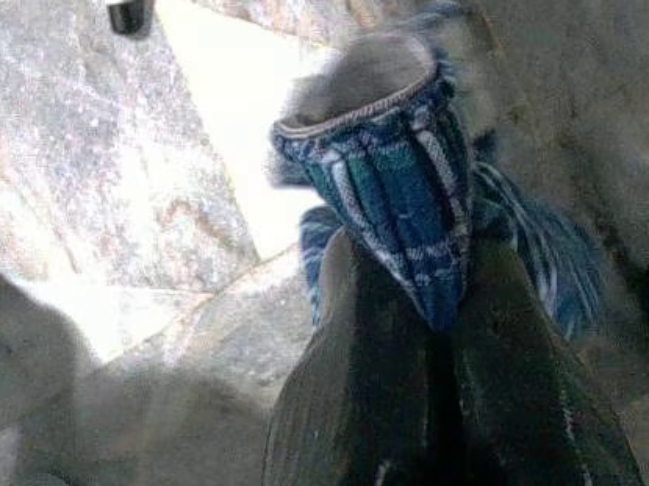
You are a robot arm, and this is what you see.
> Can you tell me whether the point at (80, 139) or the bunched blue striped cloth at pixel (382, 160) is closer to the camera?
the bunched blue striped cloth at pixel (382, 160)
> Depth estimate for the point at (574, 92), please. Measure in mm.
about 615mm
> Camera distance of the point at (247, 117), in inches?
about 25.8in
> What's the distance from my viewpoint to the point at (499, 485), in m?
about 0.057m
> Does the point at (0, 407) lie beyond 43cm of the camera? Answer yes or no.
yes
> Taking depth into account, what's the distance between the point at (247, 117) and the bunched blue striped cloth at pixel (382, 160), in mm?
about 604mm
